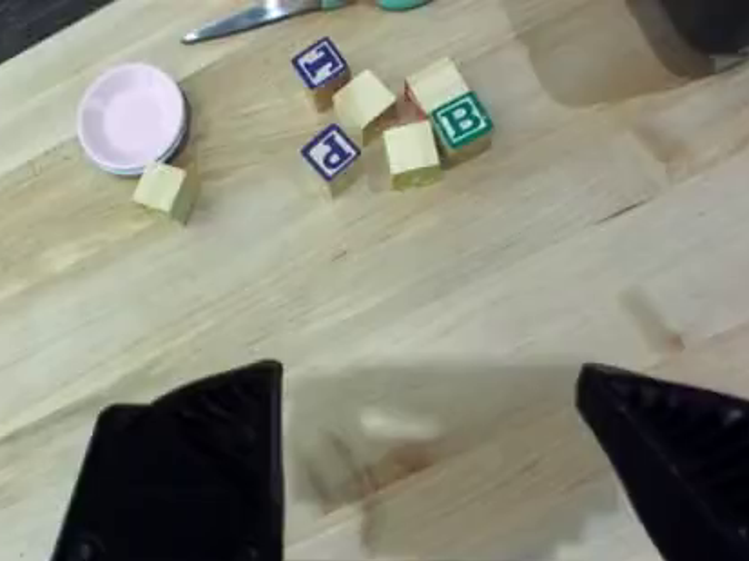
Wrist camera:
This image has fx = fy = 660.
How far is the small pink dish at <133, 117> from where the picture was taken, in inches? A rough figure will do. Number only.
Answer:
19
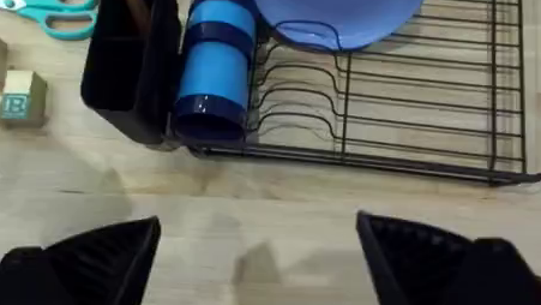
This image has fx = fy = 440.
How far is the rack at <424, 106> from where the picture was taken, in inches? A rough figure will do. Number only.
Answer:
20
